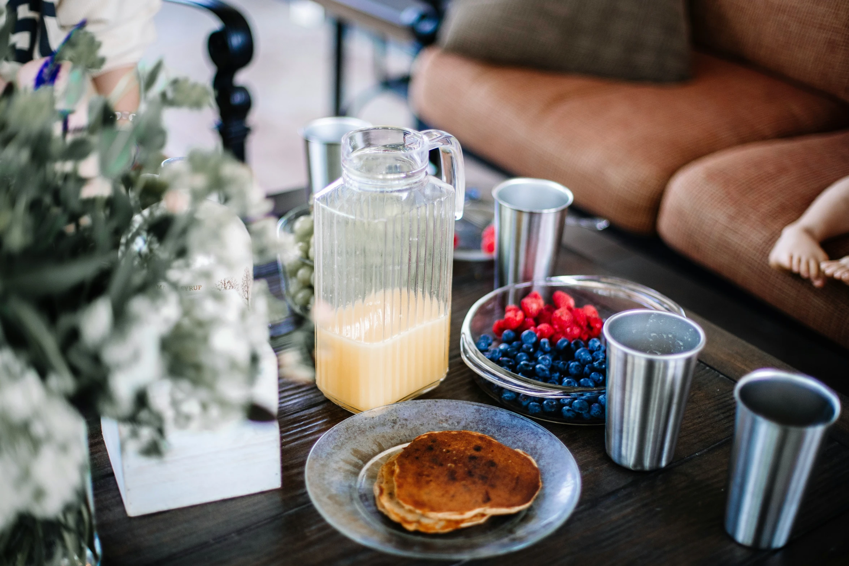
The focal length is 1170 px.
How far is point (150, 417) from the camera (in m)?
0.689
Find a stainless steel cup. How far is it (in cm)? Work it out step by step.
Position in the image: (774, 452)
Opposite edges: (750, 545), (793, 374)
Apparent span = sqrt((793 - 750)^2 + (545 - 374)^2) = 176 px
Physical span ≈ 12.4 cm
Depth = focal length * physical span / apparent span = 1170 * 12.4 / 176 = 82.4 cm
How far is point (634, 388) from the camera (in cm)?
86.9
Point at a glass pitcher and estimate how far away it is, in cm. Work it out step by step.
Position in the image: (386, 266)
Opposite edges: (371, 406), (401, 129)
Apparent span = sqrt((401 - 371)^2 + (406 - 129)^2) = 279 px
Physical span ≈ 22.5 cm
Depth = focal length * physical span / apparent span = 1170 * 22.5 / 279 = 94.4 cm
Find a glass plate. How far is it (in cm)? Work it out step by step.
Position in the image: (394, 432)
Opposite edges: (305, 472), (580, 485)
Apparent span = sqrt((580 - 305)^2 + (485 - 472)^2) = 275 px
Physical span ≈ 20.8 cm
Depth = focal length * physical span / apparent span = 1170 * 20.8 / 275 = 88.5 cm
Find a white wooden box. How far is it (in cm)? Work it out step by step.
Position in the image: (200, 460)
Opposite edges: (119, 489), (278, 431)
Apparent span = sqrt((278 - 119)^2 + (489 - 431)^2) = 169 px
Physical span ≈ 12.4 cm
Depth = focal length * physical span / apparent span = 1170 * 12.4 / 169 = 85.8 cm
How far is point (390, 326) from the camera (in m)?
0.948
